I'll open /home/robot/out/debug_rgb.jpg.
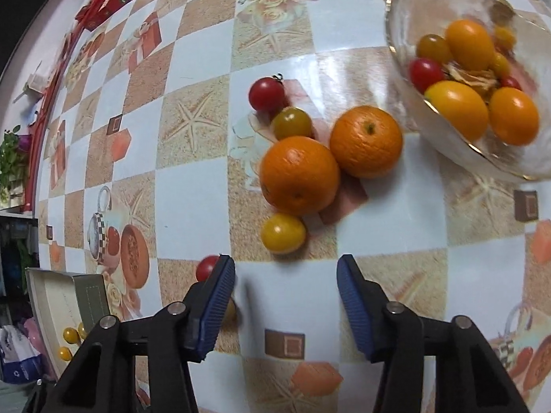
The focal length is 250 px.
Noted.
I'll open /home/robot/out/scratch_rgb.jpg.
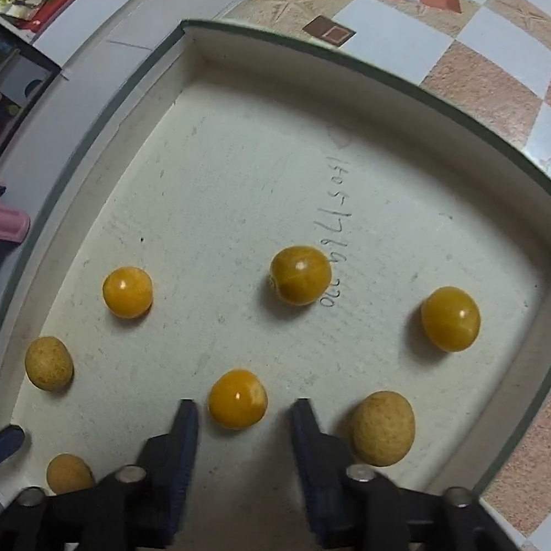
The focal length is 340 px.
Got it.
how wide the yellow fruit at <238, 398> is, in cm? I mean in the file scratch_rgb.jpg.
2.3 centimeters.
